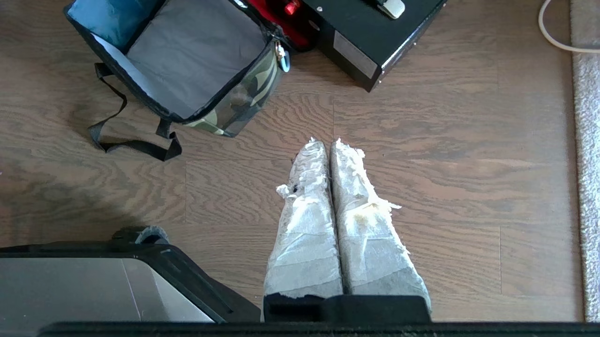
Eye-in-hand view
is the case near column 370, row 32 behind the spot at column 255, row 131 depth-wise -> no
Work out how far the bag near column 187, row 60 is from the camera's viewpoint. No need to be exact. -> 60 cm.
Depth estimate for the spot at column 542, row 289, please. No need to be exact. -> Approximately 56 cm.
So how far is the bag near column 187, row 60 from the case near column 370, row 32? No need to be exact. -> The distance is about 37 cm.
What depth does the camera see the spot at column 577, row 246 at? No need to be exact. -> Close to 56 cm.
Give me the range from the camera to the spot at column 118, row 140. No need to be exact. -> I'd estimate 62 cm.
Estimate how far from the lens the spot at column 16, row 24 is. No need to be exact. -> I'd say 64 cm.
